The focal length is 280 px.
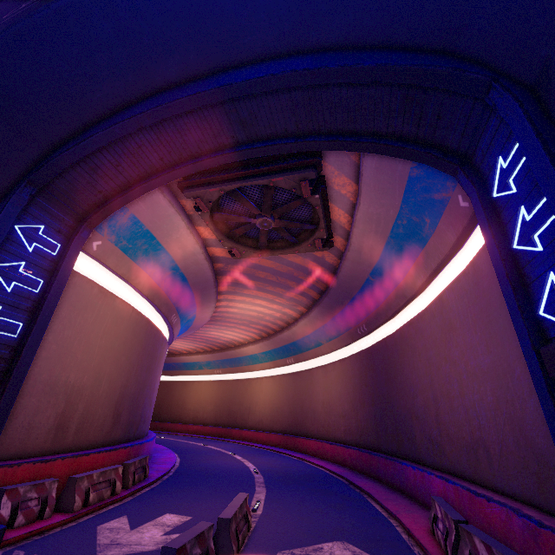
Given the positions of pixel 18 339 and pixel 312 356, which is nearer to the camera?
pixel 18 339

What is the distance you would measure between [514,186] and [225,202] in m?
10.1

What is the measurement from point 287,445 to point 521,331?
2824cm

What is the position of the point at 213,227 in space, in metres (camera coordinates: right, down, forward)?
(-3.08, -2.41, 13.39)

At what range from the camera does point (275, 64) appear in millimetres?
7715

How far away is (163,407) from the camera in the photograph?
46156mm

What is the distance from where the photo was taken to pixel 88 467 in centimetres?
1066

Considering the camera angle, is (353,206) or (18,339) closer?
(18,339)

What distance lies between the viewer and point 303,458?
22.6m

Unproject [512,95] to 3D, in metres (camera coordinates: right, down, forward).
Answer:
(4.31, -3.32, 5.08)

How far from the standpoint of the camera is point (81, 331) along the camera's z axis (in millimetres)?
11109

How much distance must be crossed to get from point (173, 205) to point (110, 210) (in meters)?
2.51

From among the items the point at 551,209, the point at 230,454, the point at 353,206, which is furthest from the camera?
the point at 230,454

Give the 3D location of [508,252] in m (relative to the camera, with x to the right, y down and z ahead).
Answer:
(4.92, -0.53, 5.91)

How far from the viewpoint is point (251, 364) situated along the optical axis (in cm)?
3862

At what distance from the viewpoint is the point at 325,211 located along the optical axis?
40.2ft

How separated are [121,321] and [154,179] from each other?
718cm

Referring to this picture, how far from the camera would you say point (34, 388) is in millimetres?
9242

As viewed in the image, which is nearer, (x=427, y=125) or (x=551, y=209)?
(x=551, y=209)

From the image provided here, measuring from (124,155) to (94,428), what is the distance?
11.1 m

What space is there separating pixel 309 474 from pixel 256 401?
810 inches

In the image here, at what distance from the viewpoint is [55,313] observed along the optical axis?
1008 centimetres

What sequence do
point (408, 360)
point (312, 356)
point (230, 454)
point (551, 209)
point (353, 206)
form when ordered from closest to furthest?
point (551, 209) < point (353, 206) < point (408, 360) < point (230, 454) < point (312, 356)
